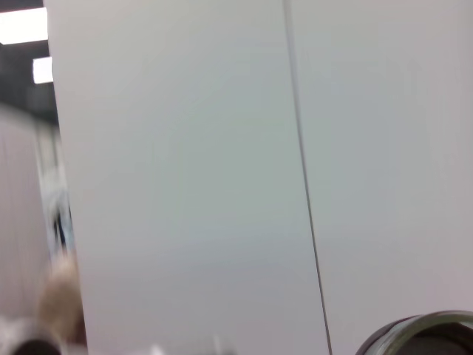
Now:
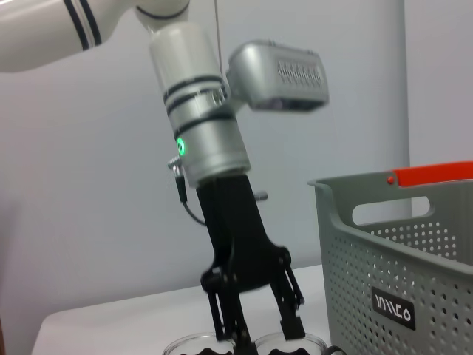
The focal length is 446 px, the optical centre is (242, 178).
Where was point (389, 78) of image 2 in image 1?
out of view
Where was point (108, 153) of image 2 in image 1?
[206, 335]
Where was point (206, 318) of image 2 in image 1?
out of view
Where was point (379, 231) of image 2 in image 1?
out of view
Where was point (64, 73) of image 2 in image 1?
[165, 261]
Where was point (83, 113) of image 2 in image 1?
[183, 297]
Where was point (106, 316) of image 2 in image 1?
out of view
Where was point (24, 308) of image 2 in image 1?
out of view
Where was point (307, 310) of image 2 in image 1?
out of view
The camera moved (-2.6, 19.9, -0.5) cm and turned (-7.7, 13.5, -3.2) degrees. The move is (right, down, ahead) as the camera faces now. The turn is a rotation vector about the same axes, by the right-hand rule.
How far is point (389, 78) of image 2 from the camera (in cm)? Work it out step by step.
Same point in image 1: out of view, so can't triangulate
Estimated depth ≈ 87.8 cm
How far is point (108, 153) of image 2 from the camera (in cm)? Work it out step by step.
Same point in image 1: (206, 335)
Lens distortion: small
Corrected for the turn = (206, 335) rotated by (7.7, -13.5, 3.2) degrees = (92, 271)
Parallax in y = 271 − 153 = 118 px
Pixels from centre = 271 − 178 = 93 px
Depth = (focal length × move down − pixels from centre × move ahead) ÷ parallax = (446 × 19.9 − 93 × (-0.5)) ÷ 118 = (8875.4 − (-46.5)) ÷ 118 = 8921.9 ÷ 118 = 75.6 cm
